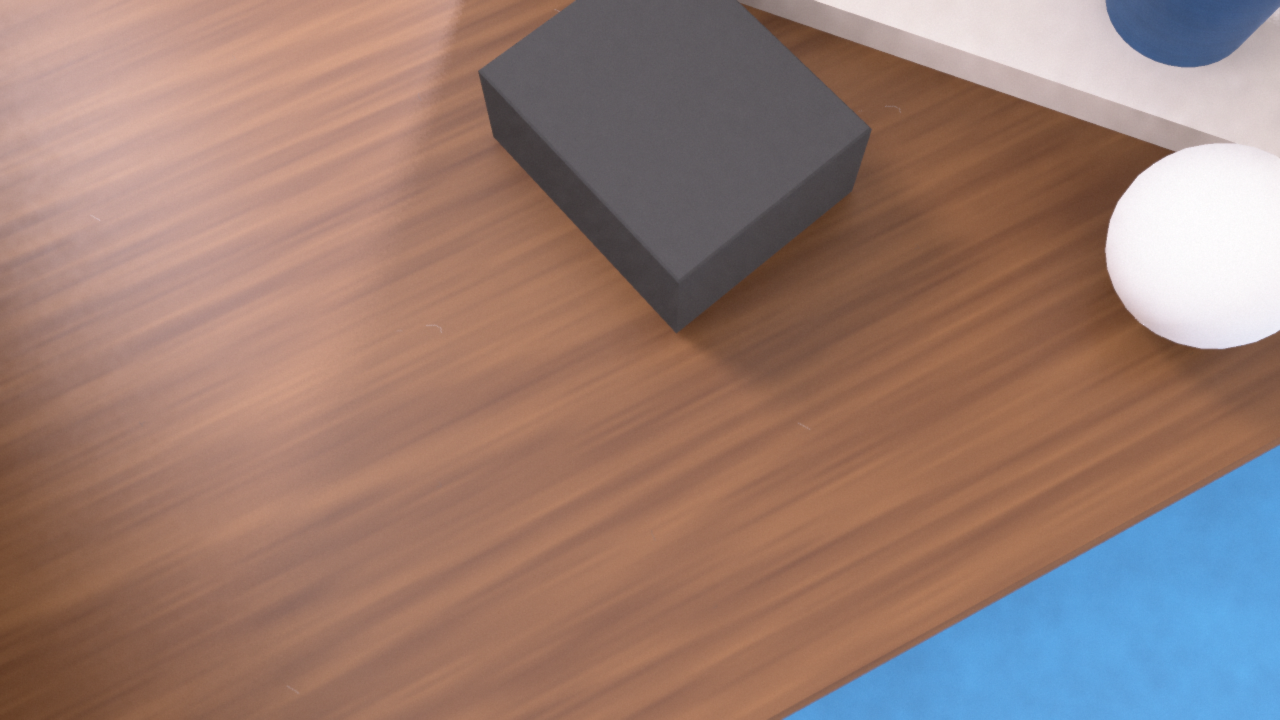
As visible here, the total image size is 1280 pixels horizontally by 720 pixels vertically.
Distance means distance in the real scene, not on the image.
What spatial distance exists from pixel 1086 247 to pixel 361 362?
259 millimetres

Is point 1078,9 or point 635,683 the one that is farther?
point 1078,9

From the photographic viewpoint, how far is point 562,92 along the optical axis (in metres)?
0.426

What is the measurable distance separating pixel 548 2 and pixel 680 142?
0.359 ft

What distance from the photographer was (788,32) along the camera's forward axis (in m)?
0.487

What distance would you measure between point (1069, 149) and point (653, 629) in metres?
0.231

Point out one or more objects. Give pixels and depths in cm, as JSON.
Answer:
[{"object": "ball", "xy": [1201, 246], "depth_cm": 39.0}]

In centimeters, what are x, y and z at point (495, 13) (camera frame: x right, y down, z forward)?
(-5.5, -13.3, 49.1)

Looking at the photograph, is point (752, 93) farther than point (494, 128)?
No

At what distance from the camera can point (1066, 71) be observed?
461mm

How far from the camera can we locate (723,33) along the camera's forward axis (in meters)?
0.433

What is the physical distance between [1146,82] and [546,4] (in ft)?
0.731

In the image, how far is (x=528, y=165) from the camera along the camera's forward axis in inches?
18.02

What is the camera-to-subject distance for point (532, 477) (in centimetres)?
42.9

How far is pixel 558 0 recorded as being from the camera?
0.492 meters

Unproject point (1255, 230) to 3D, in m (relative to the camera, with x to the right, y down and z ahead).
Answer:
(0.185, -0.039, 0.386)

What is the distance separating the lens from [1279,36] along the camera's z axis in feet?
1.526

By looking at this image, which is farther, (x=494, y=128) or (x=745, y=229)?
(x=494, y=128)
